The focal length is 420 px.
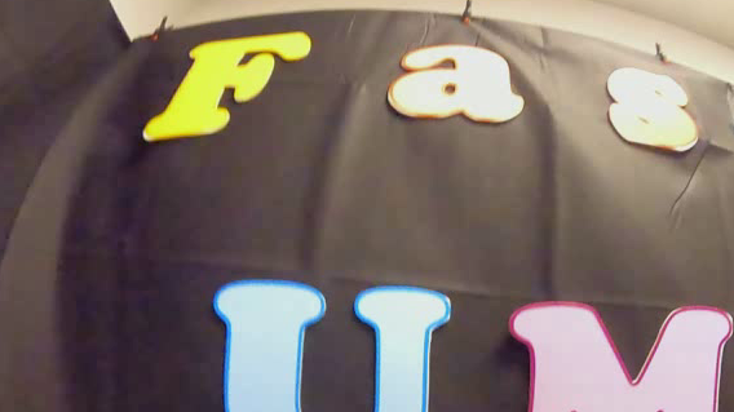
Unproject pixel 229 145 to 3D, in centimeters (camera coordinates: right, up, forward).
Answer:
(-25.8, 14.1, 74.7)

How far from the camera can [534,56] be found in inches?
30.86

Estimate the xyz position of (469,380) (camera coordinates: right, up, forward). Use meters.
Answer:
(0.131, -0.256, 0.480)

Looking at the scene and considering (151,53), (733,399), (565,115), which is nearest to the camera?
(733,399)

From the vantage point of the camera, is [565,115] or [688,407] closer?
[688,407]

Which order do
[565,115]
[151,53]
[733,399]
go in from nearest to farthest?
1. [733,399]
2. [565,115]
3. [151,53]

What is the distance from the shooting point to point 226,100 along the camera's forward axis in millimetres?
800

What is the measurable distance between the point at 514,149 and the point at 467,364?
0.40m

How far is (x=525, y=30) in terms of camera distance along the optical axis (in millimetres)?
834

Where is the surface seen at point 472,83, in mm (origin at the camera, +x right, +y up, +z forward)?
(183, 274, 742)

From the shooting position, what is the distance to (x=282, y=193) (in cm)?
66.8

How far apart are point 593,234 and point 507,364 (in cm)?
26.3

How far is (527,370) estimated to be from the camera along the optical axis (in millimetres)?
472

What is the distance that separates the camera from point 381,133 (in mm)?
703

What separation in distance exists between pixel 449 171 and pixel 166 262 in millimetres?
499

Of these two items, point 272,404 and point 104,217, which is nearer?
point 272,404

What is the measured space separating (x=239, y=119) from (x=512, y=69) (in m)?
0.53

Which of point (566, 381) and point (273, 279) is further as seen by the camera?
point (273, 279)

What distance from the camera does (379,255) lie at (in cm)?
58.9

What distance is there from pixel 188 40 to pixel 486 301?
3.501 feet

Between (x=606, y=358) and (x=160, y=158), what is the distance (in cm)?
87.9

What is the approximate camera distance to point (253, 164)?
71.1 centimetres

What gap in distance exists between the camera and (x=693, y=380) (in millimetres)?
404
